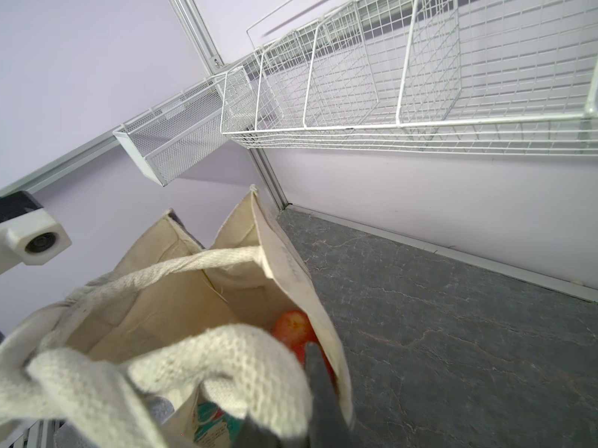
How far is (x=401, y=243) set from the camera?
52.3 centimetres

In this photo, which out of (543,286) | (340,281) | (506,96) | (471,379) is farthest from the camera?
(340,281)

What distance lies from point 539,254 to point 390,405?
0.300 meters

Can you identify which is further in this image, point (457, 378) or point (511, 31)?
point (457, 378)

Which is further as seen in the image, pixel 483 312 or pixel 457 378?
pixel 483 312

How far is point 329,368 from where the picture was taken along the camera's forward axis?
4.66 inches

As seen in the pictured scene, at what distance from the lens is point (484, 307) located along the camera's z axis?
381 mm

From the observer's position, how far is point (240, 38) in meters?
0.516

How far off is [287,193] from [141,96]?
1.446 feet

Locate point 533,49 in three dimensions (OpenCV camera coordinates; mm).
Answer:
(232, -162, 253)

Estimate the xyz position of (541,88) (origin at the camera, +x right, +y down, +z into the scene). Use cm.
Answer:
(25.2, -13.3, 26.8)

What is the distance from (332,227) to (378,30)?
399 mm

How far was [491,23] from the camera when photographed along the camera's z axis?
25.9 centimetres

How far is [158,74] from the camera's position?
0.551m

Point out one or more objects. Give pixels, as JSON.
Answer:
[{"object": "teal packet", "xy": [215, 423]}, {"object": "red apple", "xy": [294, 325]}]

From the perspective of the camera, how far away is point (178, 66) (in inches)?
22.61

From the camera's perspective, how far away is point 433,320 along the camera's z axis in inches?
15.50

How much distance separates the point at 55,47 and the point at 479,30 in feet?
2.200
